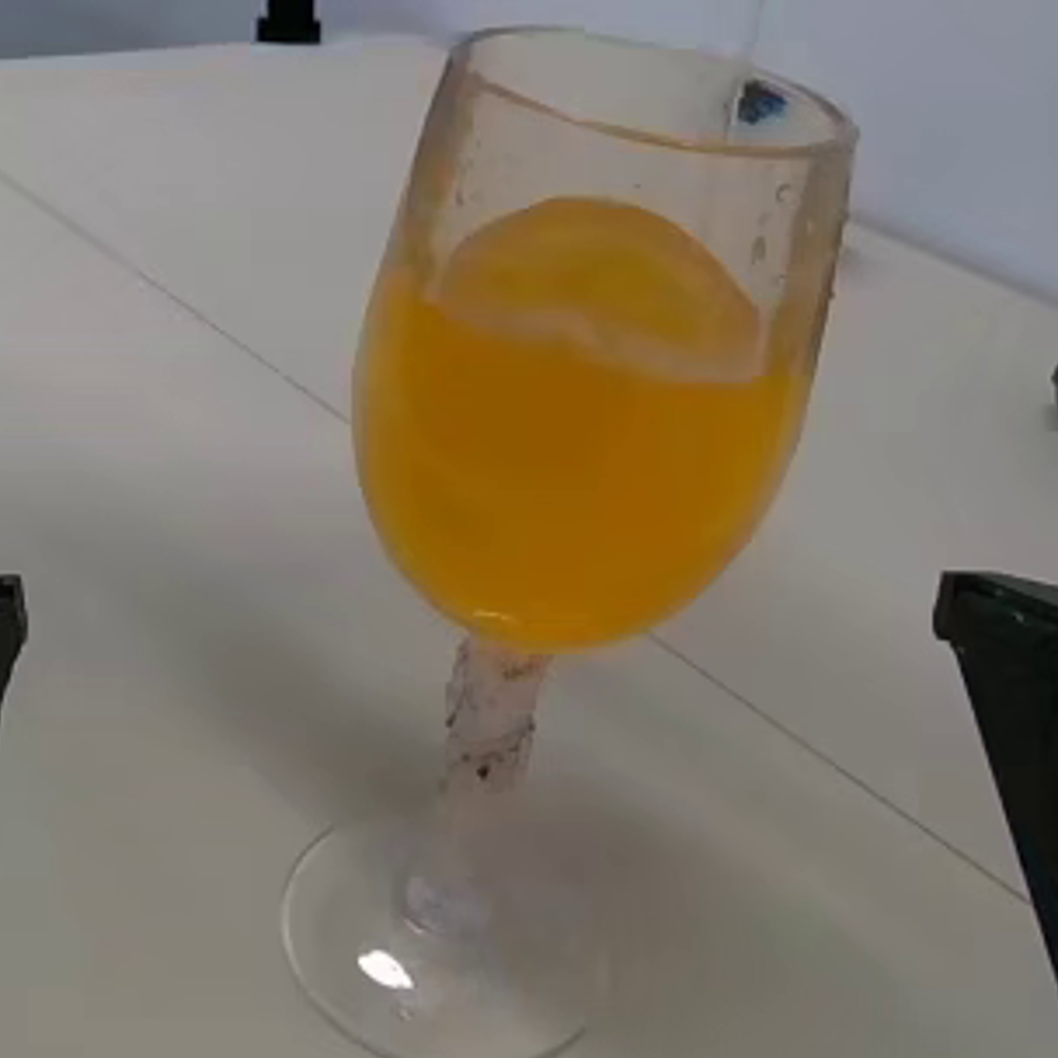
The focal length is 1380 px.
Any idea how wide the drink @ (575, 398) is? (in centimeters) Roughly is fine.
Looks like 7 centimetres.
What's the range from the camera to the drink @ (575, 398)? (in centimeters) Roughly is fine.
Close to 19 centimetres.
